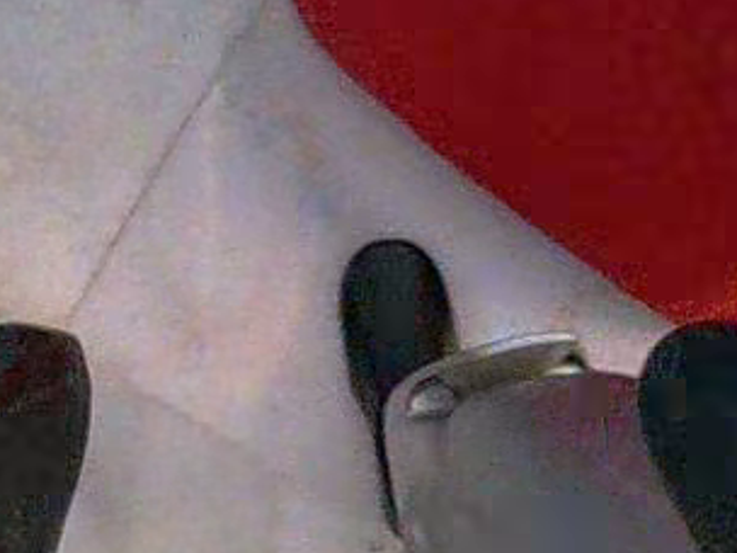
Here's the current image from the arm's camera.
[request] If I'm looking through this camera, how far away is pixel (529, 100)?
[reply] 50.3 centimetres
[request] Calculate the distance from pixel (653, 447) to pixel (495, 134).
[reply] 44.5 centimetres
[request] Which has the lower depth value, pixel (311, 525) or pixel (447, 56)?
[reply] Pixel (447, 56)
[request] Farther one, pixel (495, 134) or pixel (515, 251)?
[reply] Pixel (515, 251)
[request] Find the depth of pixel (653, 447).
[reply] 10.6 centimetres
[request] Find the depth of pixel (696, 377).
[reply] 9.5 centimetres
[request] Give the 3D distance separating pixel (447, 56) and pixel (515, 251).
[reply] 15.0 centimetres
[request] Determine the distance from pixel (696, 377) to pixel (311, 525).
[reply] 55.1 centimetres
